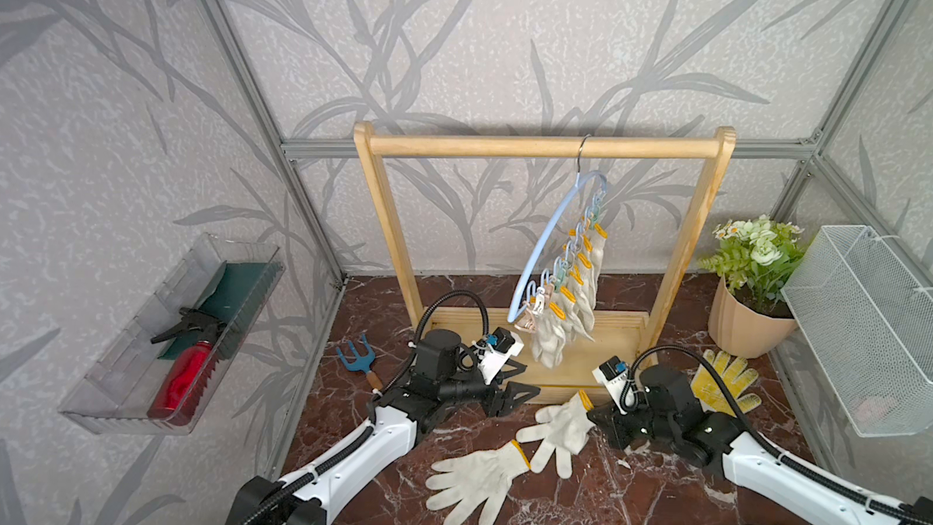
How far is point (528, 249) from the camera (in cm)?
120.9
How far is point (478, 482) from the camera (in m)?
0.85
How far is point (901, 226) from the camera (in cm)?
77.7
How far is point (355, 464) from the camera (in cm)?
49.7
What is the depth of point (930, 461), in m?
0.72
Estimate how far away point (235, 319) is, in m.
0.66
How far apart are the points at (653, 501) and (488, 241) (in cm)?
75.6
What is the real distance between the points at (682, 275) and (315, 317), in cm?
94.1
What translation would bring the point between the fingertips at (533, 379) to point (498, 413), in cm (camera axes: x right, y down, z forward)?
-6.0, 4.8, -5.4
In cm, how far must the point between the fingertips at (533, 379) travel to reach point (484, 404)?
10.4
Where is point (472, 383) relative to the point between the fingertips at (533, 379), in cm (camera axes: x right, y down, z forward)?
-10.0, -0.6, -7.8
